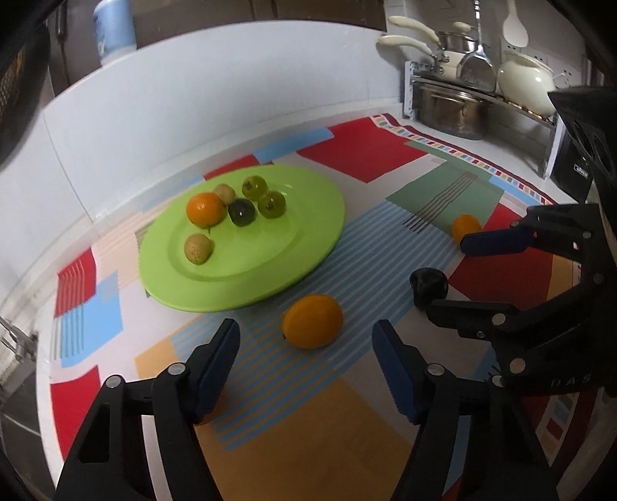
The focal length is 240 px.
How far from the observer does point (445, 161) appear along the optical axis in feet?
1.035

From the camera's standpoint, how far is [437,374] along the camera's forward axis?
6.7 cm

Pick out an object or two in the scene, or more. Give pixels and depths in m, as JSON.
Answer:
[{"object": "green plate", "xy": [269, 265], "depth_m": 0.185}, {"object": "dark fruit", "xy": [241, 212], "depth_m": 0.222}, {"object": "patterned mat", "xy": [308, 416], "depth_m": 0.116}, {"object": "loose orange", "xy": [312, 320], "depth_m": 0.132}]

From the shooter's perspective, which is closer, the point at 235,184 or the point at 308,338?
the point at 308,338

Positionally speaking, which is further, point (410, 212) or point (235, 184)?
point (235, 184)

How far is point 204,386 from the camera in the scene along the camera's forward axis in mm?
68

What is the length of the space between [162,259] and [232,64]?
294 millimetres

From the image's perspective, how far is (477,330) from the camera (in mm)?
88

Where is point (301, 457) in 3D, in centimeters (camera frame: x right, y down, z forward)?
(-0.2, 10.9, 9.9)

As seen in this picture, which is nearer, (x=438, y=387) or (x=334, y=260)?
(x=438, y=387)

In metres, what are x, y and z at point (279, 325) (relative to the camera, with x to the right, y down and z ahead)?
(-0.018, 0.044, 0.160)

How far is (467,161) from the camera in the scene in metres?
0.317

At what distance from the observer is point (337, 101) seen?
39.5cm

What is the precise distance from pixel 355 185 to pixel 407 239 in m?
0.107

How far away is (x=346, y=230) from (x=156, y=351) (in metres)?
0.199

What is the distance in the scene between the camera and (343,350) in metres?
0.143

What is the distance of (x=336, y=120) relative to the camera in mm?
404

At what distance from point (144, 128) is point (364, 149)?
13.44 inches
